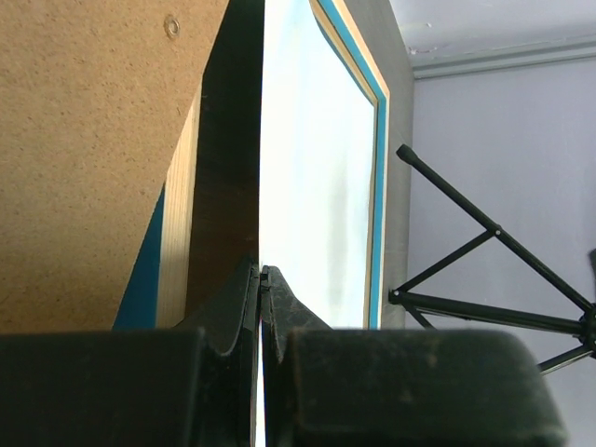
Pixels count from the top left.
what depth is point [415, 255] at
Use inches.
Answer:
28.9 in
Let me check the distance from point [415, 255] to point [140, 198]. Use inches.
Answer:
27.3 in
What is the distance between the camera and point [196, 267] in inches?
Answer:
5.4 in
